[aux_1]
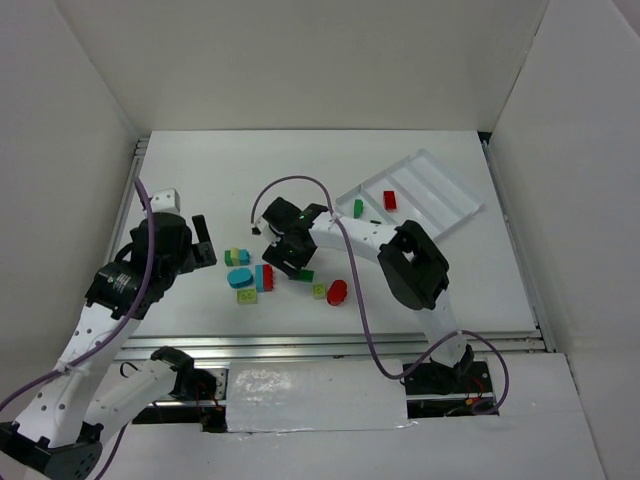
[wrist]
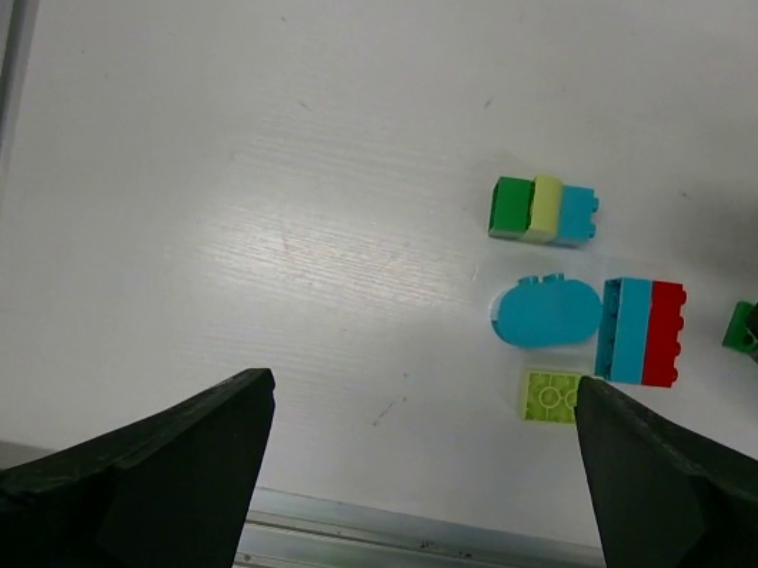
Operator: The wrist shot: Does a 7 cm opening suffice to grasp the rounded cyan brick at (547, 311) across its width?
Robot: yes
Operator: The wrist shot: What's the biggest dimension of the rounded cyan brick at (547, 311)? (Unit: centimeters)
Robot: 6.6 cm
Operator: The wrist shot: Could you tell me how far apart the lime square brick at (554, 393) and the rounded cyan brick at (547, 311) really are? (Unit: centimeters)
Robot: 5.1 cm
